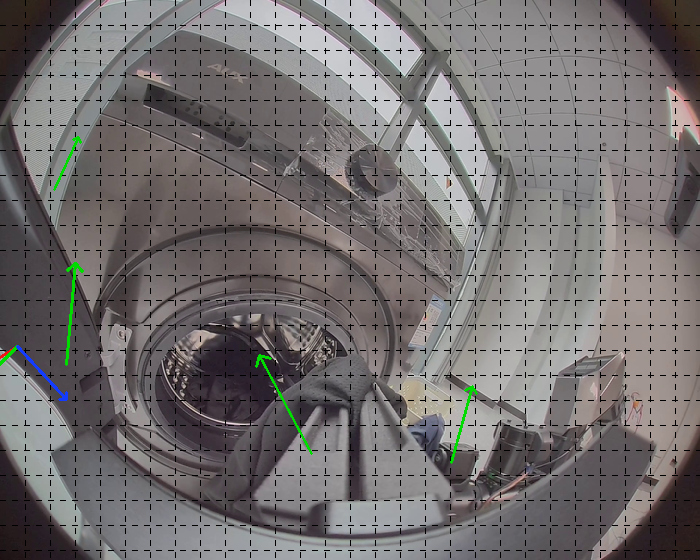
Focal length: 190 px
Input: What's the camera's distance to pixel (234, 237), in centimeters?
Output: About 15.8 centimeters.
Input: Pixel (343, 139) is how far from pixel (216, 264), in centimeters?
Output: About 18.1 centimeters.
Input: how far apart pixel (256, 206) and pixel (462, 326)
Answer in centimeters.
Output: About 214.6 centimeters.
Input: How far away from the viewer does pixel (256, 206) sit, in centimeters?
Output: About 15.4 centimeters.
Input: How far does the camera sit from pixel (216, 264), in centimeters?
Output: About 15.6 centimeters.
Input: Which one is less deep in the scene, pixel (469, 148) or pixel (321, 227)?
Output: Pixel (321, 227).
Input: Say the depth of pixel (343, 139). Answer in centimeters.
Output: About 17.4 centimeters.
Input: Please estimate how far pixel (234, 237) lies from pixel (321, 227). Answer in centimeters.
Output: About 8.6 centimeters.
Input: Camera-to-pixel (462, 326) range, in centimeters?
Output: About 178.6 centimeters.
